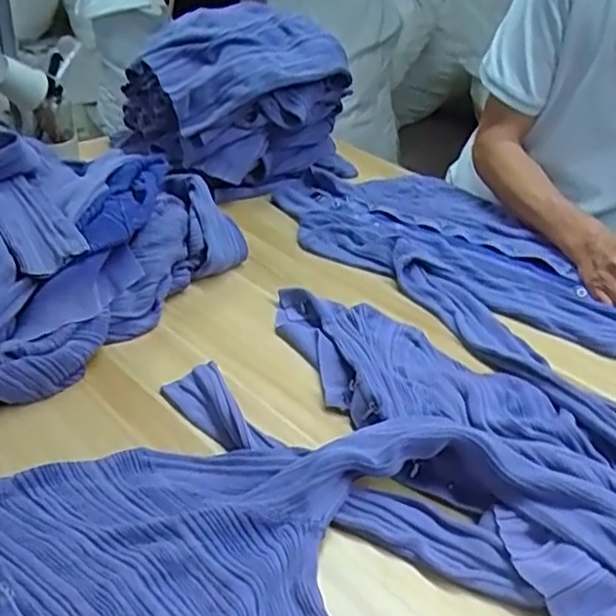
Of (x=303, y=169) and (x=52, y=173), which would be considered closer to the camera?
(x=52, y=173)

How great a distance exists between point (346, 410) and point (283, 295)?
189mm

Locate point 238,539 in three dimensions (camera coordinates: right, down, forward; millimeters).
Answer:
(-52, 172, 492)

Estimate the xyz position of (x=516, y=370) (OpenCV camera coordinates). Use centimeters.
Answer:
(21.0, 6.3, 68.0)

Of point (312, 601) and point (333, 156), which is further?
point (333, 156)

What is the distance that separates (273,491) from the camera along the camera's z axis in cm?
51.5

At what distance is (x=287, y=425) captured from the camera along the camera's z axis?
632mm

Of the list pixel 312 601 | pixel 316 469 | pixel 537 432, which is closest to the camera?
pixel 312 601

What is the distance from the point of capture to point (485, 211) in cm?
101.2

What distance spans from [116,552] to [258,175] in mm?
653

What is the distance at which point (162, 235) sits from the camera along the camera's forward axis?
75.7 centimetres

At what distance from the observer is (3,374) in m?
0.579

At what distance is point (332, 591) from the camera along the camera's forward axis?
47.9cm

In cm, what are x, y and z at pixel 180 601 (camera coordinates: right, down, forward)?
(-8.7, 20.1, 45.3)

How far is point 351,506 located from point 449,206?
61.7 cm

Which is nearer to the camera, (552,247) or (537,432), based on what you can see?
(537,432)

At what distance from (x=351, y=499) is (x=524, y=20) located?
0.733 m

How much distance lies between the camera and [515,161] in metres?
1.000

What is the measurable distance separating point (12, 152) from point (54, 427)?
0.299 m

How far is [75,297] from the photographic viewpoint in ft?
2.125

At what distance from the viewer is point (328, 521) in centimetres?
50.9

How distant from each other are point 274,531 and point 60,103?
71.3cm

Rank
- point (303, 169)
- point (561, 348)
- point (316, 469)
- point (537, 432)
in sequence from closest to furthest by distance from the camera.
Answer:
point (316, 469), point (537, 432), point (561, 348), point (303, 169)
